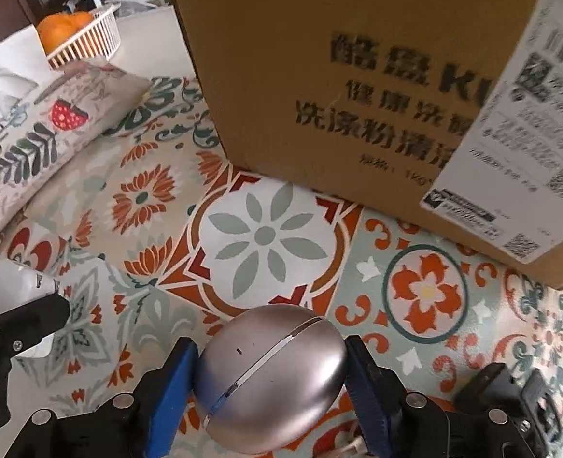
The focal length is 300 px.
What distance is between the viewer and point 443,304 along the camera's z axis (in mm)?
135

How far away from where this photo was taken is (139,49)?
34.6cm

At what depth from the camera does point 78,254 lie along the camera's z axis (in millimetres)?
172

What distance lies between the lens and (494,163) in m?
0.093

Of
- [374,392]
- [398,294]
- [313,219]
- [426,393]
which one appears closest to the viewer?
[374,392]

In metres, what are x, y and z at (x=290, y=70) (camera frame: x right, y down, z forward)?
(0.004, -0.063, 0.106)

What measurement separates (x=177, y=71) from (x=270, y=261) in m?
0.250

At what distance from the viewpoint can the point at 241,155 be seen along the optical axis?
0.171 metres

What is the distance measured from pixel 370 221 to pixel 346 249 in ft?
0.073

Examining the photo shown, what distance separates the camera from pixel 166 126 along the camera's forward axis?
0.226 meters

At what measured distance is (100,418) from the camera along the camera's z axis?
58 mm

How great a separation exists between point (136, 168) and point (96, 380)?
0.502ft

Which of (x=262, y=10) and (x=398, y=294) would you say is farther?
(x=398, y=294)

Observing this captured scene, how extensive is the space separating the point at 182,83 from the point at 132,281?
204 mm

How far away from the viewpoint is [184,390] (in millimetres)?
91

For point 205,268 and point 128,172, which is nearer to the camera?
point 205,268

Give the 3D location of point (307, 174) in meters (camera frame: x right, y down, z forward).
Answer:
(0.014, -0.030, 0.160)

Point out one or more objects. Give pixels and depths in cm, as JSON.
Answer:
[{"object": "silver egg-shaped case", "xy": [272, 377], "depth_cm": 8.9}, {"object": "small black clip", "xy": [505, 396], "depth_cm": 8.6}]
